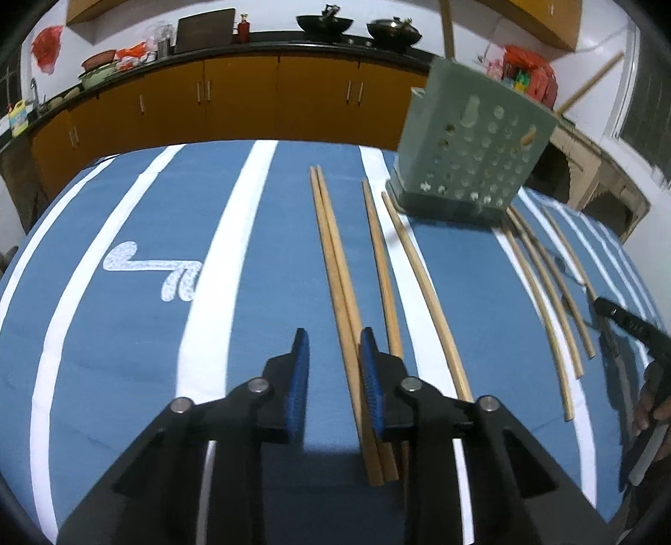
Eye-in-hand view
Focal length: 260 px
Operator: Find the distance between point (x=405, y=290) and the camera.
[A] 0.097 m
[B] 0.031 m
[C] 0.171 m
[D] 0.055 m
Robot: [C] 0.171 m
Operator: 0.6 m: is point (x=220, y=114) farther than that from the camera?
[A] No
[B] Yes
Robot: [B] Yes
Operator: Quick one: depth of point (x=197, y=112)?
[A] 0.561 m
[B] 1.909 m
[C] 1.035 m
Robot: [C] 1.035 m
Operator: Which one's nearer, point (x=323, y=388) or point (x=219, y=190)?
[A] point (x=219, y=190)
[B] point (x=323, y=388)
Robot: [B] point (x=323, y=388)
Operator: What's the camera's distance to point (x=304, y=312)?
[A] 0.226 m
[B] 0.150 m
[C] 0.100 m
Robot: [B] 0.150 m
